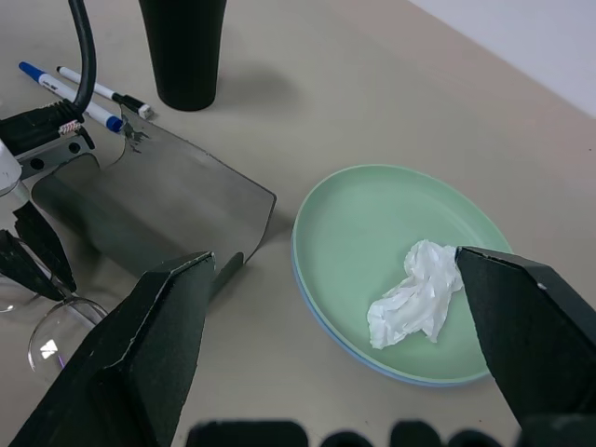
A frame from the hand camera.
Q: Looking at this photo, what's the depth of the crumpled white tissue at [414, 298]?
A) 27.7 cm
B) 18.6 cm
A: A
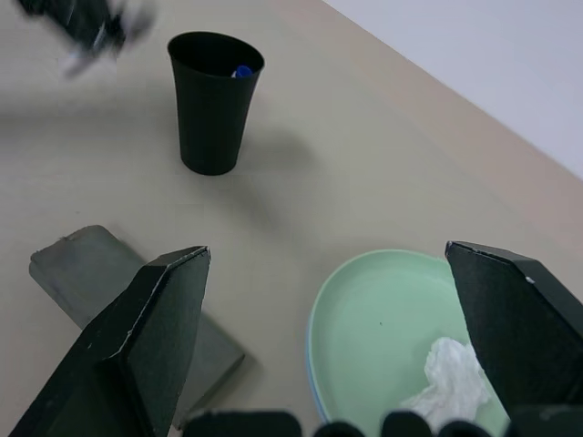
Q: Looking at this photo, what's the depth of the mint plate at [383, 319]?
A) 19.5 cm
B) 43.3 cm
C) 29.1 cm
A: C
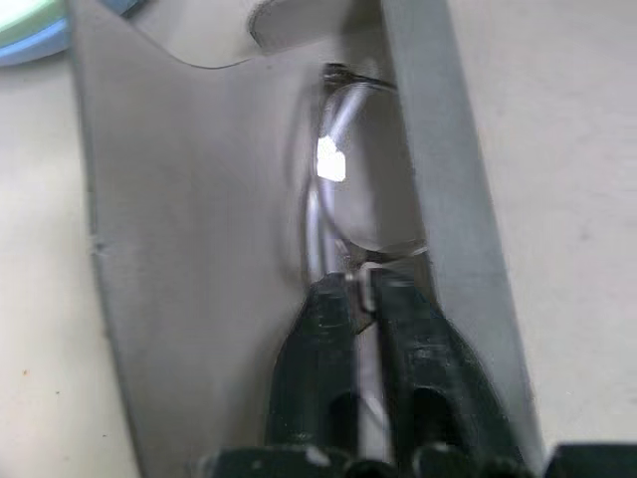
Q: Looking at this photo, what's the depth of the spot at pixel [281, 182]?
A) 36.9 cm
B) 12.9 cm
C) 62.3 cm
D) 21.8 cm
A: B
